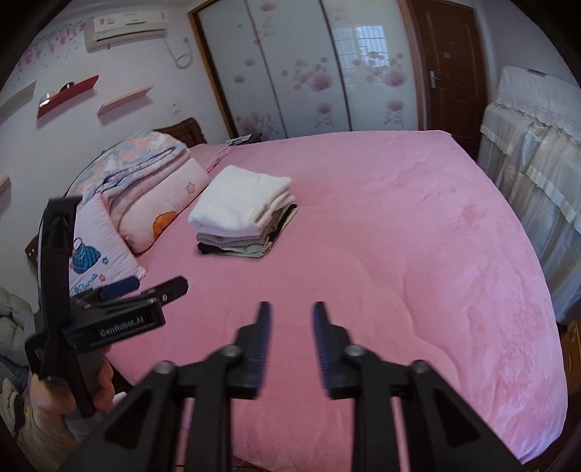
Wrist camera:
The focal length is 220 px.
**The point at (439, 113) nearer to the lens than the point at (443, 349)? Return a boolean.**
false

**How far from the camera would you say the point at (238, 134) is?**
233.0cm

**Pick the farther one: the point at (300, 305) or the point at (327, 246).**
the point at (327, 246)

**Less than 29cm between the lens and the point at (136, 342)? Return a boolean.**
false

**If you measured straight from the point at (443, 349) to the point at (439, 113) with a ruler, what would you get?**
282.4cm

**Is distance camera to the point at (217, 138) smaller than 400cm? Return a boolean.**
true

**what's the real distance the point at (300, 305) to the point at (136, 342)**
50.7cm

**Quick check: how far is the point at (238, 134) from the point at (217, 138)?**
30.6cm

